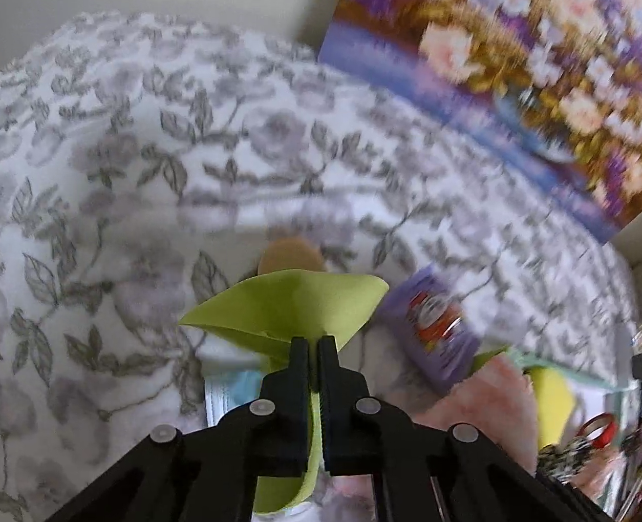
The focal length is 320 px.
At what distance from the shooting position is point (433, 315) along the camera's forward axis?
21.8 centimetres

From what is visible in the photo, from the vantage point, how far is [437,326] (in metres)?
0.219

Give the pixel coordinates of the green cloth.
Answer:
[288, 307]

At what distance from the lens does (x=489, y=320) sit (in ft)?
0.884

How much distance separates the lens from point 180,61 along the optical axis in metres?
0.304

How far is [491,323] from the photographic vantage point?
0.883ft

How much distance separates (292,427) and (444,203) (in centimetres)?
27.4

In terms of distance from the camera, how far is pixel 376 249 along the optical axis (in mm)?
265

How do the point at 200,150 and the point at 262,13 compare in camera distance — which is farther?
the point at 262,13

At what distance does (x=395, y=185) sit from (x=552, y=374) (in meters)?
0.247

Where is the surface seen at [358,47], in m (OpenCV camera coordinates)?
(0.051, -0.274, 0.336)

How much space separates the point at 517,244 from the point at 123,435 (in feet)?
1.404

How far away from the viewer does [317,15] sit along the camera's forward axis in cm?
35.3

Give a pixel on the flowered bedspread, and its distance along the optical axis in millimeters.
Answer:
[78, 199], 205 millimeters

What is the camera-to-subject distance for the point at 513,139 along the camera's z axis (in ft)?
1.185

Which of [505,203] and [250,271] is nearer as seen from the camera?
[250,271]

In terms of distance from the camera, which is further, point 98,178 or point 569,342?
point 569,342

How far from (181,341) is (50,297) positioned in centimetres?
11.4

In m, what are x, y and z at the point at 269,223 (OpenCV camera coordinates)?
(-0.039, -0.029, 0.237)
